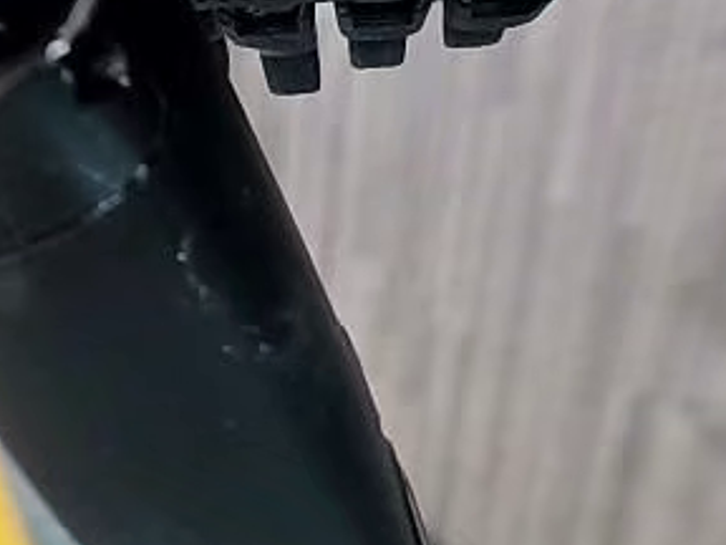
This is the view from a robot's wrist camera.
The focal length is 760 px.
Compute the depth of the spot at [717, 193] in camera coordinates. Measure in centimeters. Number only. 72.1
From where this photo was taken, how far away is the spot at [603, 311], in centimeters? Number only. 83.3
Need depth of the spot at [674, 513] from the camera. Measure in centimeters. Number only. 78.9
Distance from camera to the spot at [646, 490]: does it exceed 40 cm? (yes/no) yes
